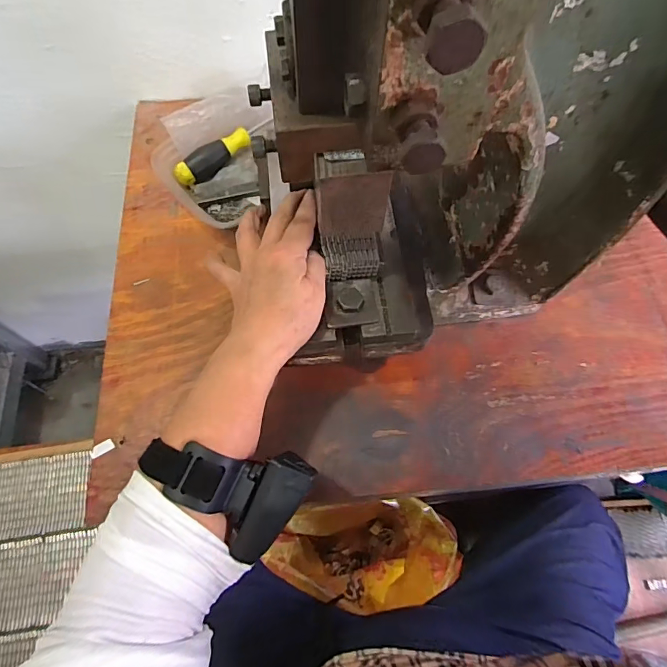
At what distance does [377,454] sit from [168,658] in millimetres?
208

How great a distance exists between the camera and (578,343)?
1.418 ft

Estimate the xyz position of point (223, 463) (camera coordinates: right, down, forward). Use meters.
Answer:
(-0.068, 0.081, 0.272)

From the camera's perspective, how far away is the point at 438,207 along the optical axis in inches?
15.19

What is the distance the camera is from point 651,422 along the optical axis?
0.404 metres

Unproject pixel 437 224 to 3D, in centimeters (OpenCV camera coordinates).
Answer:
(9.1, -9.5, 38.1)

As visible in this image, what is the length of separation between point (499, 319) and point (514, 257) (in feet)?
0.208

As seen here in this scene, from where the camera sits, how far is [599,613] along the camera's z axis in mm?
541

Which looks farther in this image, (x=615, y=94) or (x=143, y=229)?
(x=143, y=229)

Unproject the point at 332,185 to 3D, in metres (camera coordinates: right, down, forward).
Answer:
(-0.001, -0.086, 0.254)

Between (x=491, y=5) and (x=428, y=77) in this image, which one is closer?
(x=491, y=5)

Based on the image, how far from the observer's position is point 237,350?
0.946 feet

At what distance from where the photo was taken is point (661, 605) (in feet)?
2.696

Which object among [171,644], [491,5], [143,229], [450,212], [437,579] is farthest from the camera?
[437,579]

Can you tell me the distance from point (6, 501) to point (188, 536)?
38.6 centimetres

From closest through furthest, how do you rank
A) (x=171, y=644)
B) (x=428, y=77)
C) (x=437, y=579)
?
1. (x=428, y=77)
2. (x=171, y=644)
3. (x=437, y=579)

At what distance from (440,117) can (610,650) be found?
65.2cm

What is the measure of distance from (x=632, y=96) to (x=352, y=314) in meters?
0.231

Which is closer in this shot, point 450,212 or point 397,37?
point 397,37

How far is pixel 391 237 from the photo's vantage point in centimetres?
36.1

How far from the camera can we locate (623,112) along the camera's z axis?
0.966 ft

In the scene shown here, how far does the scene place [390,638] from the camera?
450 mm

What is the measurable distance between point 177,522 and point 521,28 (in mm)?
291
